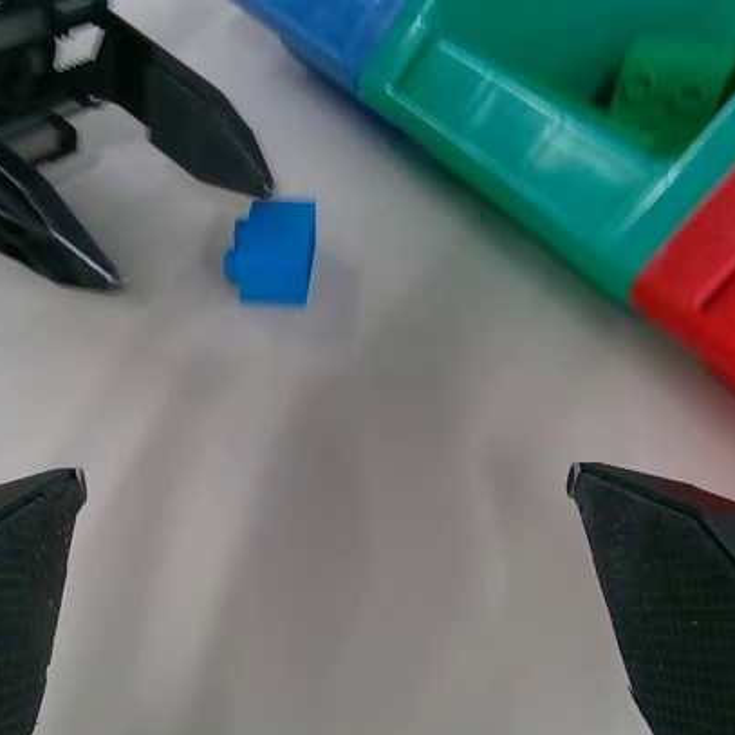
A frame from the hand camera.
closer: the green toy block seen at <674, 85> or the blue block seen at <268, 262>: the blue block
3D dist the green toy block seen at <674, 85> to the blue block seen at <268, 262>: 16 cm
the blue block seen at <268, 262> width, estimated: 2 cm
